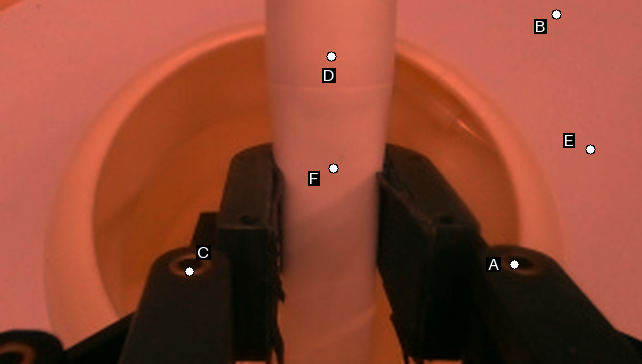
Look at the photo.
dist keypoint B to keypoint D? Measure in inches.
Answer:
Around 8.9 inches.
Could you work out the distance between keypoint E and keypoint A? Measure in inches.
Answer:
They're about 6.8 inches apart.
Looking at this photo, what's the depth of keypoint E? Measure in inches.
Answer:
Its depth is about 8.8 inches.
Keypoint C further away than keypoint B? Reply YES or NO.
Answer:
NO
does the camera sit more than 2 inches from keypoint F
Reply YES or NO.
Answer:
YES
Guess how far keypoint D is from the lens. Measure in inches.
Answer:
It's about 3.1 inches away.
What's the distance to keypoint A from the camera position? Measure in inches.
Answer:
I'd estimate 3.0 inches.
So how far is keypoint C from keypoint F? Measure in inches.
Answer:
Best guess: 1.2 inches.
